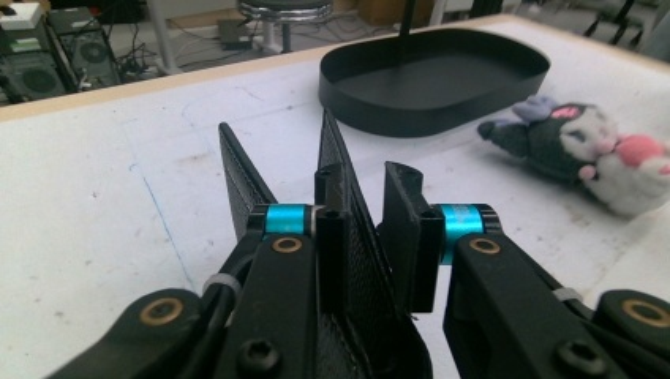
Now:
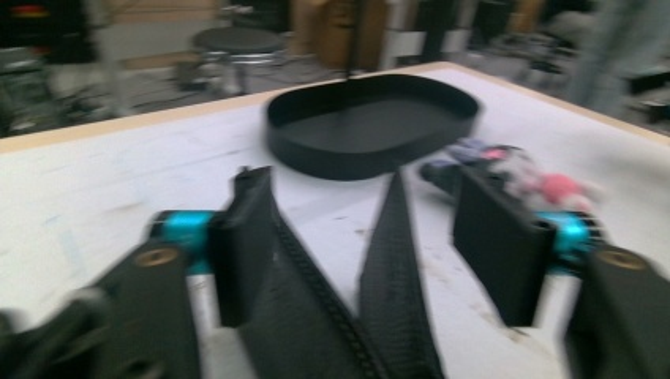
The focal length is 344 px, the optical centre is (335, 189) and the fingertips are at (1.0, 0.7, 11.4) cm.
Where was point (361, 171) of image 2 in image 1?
[420, 128]
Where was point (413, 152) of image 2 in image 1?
[475, 109]
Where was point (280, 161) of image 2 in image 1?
[337, 117]
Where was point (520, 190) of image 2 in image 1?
[594, 151]
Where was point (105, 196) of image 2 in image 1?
[176, 146]
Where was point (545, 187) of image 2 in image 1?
[622, 148]
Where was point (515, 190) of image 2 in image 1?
[589, 151]
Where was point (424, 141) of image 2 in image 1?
[487, 98]
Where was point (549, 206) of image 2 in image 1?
[625, 168]
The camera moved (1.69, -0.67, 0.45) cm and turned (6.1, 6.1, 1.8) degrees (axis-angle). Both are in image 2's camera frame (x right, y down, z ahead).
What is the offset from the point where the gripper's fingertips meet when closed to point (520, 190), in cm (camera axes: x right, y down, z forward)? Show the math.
Match in image 1: (594, 151)
Lens distortion: small
With the camera's turn undone = (594, 151) rotated by (-6.1, -6.1, -1.8) degrees = (539, 182)
Disparity in x = 539 − 520 = 19 px
Pixels from centre = 539 − 335 = 204 px
Depth = (focal length × move right − pixels from centre × move ahead) ÷ disparity = (344 × 1.69 − 204 × 0.45) ÷ 19 = (581.36 − 91.8) ÷ 19 = 489.56 ÷ 19 = 25.8 cm
Right of the camera = (x − centre x) × depth ÷ focal length = (520 − 335) × 25.8 ÷ 344 = 13.9 cm
Down from the camera = (y − centre y) × depth ÷ focal length = (190 − 189) × 25.8 ÷ 344 = 0.1 cm
Offset = (right, down, depth) − fingertips = (13.9, 0.1, 25.8) − (1.0, 0.7, 11.4) = (12.9, -0.6, 14.4) cm
Between the fingers? no
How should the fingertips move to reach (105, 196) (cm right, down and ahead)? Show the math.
Match in image 1: (176, 146)
Lens distortion: small, but the point shifts too little to triangulate reliably
Depth by eye ≈ 26.5 cm
Right of the camera ≈ -17.9 cm
Down from the camera ≈ 0.5 cm
Offset = (right, down, depth) − fingertips = (-17.9, 0.5, 26.5) − (1.0, 0.7, 11.4) = (-18.9, -0.2, 15.1) cm
Between the fingers? no
